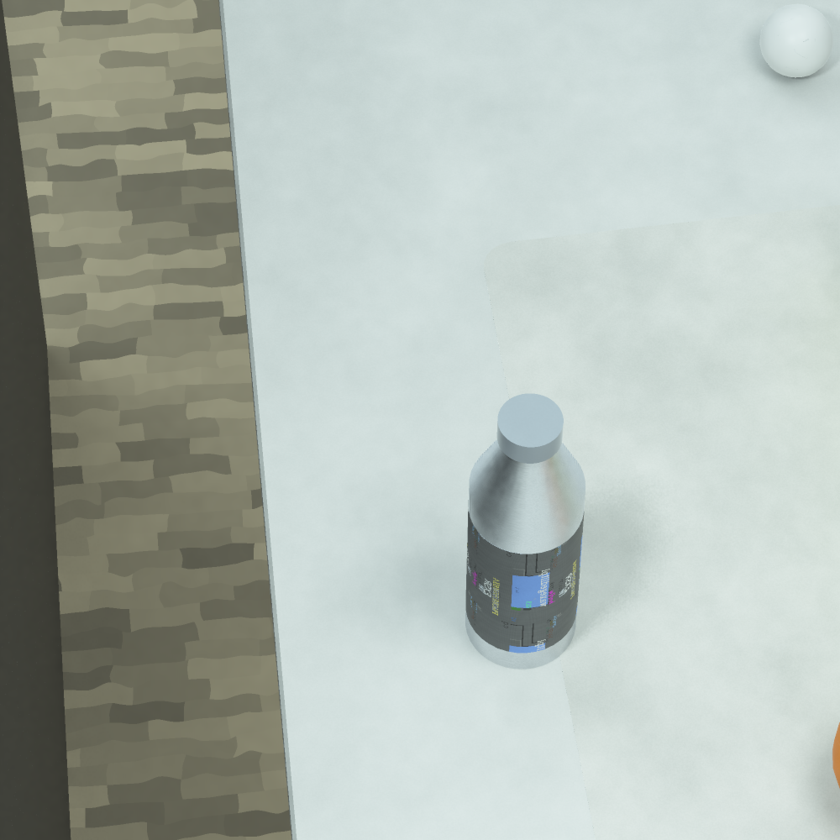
[request] is the bottle @ (524, 538) further away than 10 feet from cam
A) No
B) Yes
[reply] A) No
[request] Let me know whether the spot at (769, 551) is farther from the camera than 10 feet.
A) No
B) Yes
[reply] A) No
[request] How do the spot at (491, 299) and the spot at (50, 155) compare, which is closer to the camera?
A) the spot at (491, 299)
B) the spot at (50, 155)
[reply] A) the spot at (491, 299)
[request] From the bottle @ (524, 538), how far is the spot at (572, 504)?
[reply] 0.1 feet
